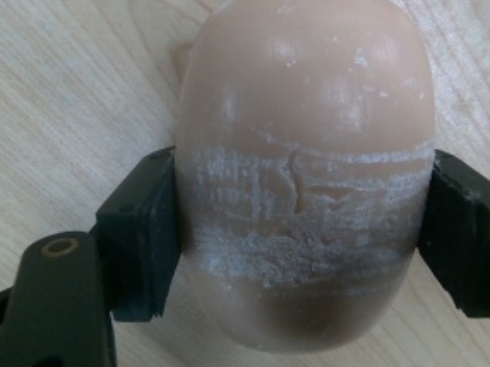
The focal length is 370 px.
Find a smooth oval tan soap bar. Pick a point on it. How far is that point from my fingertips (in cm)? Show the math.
Where the fingertips would meet: at (304, 182), depth ≈ 11.2 cm
Smooth oval tan soap bar: at (304, 134), depth ≈ 6.4 cm
Ahead = object depth - fingertip depth = 6.4 - 11.2 = -4.8 cm
Right of the fingertips ≈ -0.4 cm
Down from the fingertips ≈ -1.1 cm
Total distance = √(ahead² + right² + down²) = √((-4.8)² + (-0.4)² + (-1.1)²) = 4.9 cm
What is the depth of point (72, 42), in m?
0.09
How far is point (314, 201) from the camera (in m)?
0.07
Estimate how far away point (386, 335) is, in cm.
12.2
